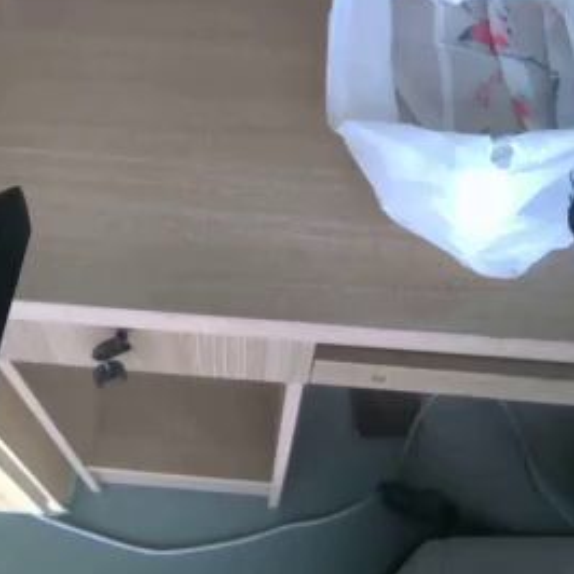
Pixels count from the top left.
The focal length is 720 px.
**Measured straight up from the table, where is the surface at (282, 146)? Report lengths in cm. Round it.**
0

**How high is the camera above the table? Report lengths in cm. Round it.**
43

